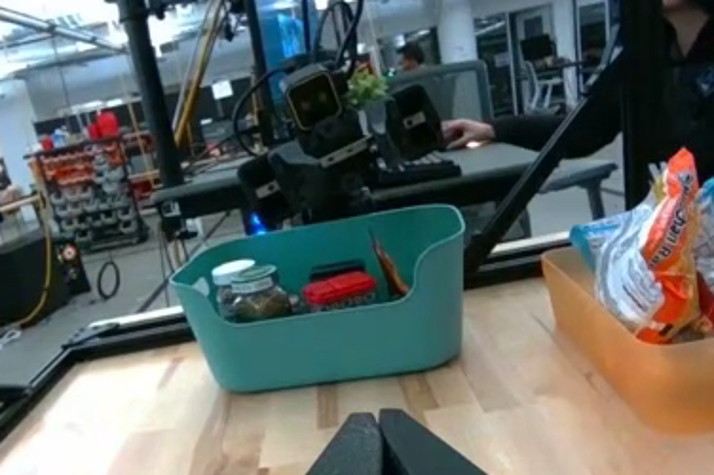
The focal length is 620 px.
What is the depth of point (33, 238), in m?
4.72
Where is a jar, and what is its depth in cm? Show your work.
Location: (259, 297)
Edge pixels: (253, 266), (262, 319)
Span in the image = √((262 - 253)² + (319 - 266)²) = 54 px
Actual span ≈ 5.1 cm
Depth = focal length · actual span / span in the image = 620 · 5.1 / 54 = 58.6 cm
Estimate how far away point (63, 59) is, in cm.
498.7
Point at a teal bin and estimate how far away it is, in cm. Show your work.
Location: (390, 339)
Edge pixels: (191, 323), (461, 282)
Span in the image = √((461 - 191)² + (323 - 282)²) = 273 px
Actual span ≈ 24.4 cm
Depth = focal length · actual span / span in the image = 620 · 24.4 / 273 = 55.4 cm
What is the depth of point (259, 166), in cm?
57.5
